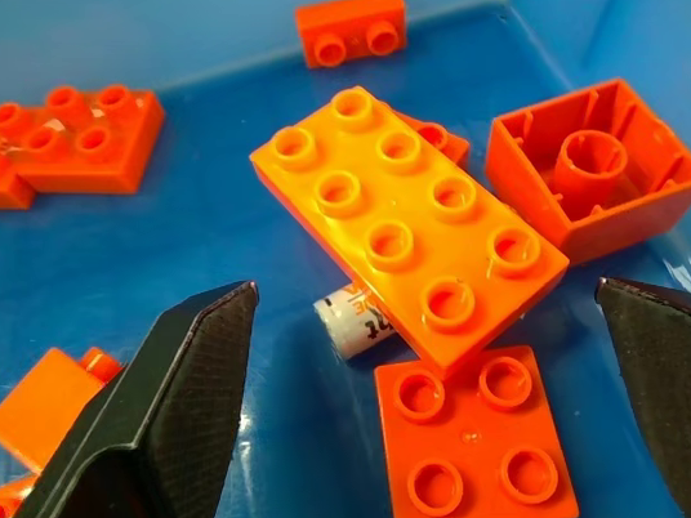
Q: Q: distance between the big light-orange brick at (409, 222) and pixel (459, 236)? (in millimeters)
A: 10
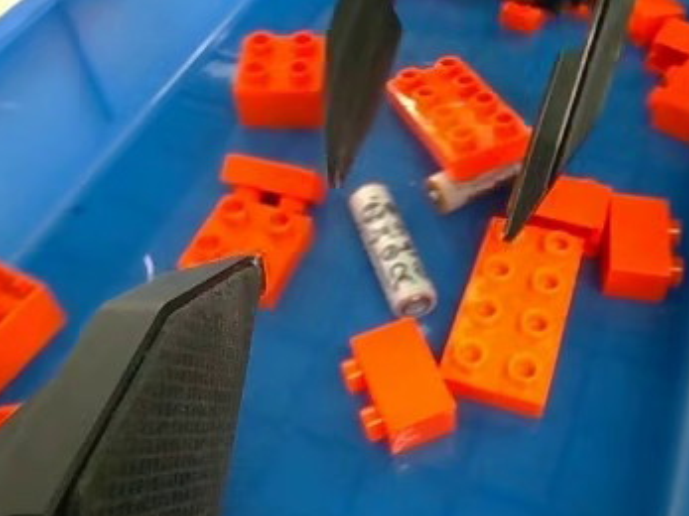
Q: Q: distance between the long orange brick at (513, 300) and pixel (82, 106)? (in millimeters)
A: 152
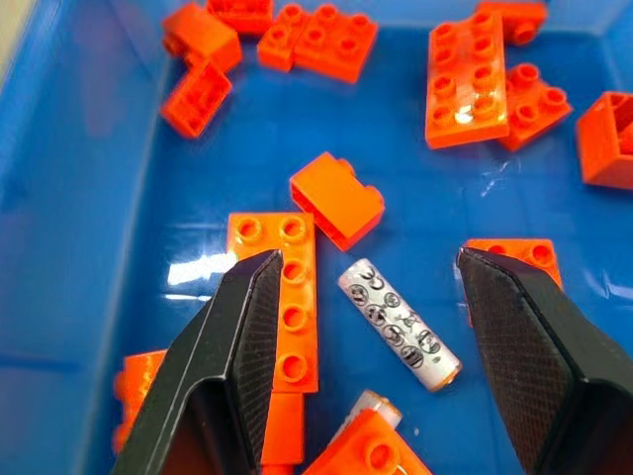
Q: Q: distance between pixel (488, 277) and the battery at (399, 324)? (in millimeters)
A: 49
